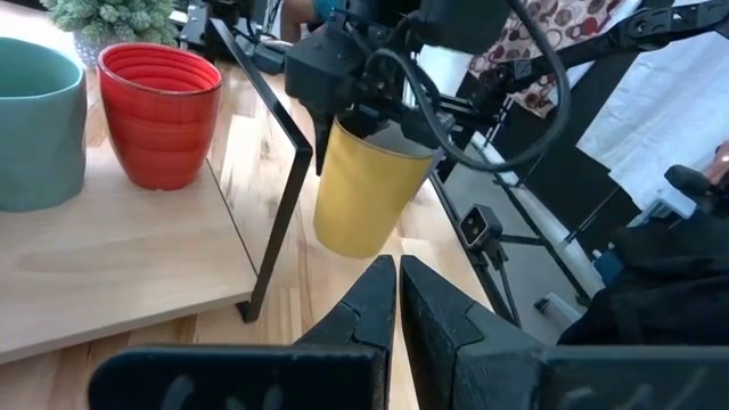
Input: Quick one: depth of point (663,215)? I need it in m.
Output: 1.266 m
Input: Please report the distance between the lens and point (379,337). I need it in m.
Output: 0.061 m
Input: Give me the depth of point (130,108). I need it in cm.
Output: 26.6 cm
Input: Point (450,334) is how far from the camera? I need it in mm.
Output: 62 mm
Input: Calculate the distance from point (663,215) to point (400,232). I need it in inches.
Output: 49.7 in
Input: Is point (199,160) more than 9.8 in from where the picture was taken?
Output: yes
